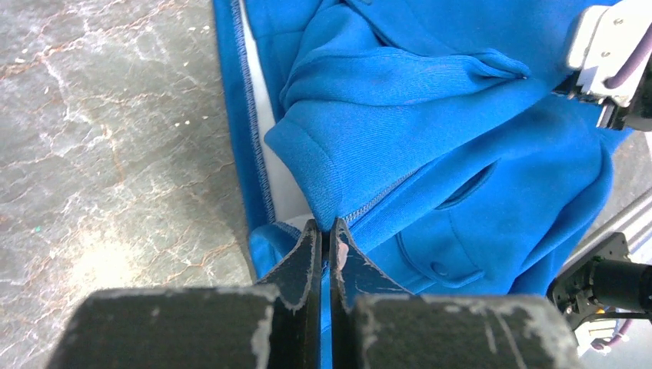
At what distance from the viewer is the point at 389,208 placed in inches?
7.71

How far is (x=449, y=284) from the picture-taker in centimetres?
30.2

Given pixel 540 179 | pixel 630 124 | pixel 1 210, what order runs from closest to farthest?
pixel 1 210
pixel 630 124
pixel 540 179

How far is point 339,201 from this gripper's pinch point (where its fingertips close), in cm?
1.3

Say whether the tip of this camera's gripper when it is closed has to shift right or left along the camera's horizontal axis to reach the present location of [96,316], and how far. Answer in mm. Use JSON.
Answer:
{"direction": "left", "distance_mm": 21}

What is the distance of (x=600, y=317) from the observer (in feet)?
1.510

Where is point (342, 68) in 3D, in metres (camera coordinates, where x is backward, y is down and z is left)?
(-0.190, -0.067, -0.006)

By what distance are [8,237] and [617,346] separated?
72.5 cm

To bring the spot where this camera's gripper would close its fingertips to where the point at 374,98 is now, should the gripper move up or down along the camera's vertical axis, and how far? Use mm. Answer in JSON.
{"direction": "up", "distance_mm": 65}

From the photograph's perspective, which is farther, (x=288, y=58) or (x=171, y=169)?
(x=288, y=58)

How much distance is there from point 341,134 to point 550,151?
1.100ft

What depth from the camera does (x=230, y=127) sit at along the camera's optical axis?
26.0cm

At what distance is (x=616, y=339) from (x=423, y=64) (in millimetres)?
566

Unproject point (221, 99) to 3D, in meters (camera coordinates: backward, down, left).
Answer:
(-0.261, -0.068, 0.087)

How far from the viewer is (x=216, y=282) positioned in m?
0.253

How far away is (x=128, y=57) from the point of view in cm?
23.4

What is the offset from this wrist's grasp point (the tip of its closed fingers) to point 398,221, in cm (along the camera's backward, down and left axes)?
(-5.0, 0.3, -4.2)

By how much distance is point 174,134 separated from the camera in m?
0.245

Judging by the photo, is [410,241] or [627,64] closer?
[627,64]

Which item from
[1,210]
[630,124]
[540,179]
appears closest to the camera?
[1,210]

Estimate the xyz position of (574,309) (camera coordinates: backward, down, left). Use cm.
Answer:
(-43.7, 16.5, -32.3)

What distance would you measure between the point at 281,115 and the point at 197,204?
0.097m

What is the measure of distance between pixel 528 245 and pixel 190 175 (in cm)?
34.6

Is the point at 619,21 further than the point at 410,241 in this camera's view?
No

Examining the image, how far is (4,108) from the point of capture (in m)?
0.204

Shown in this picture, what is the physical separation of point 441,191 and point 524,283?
21.4 centimetres

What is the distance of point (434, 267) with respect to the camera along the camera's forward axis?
31.0 cm
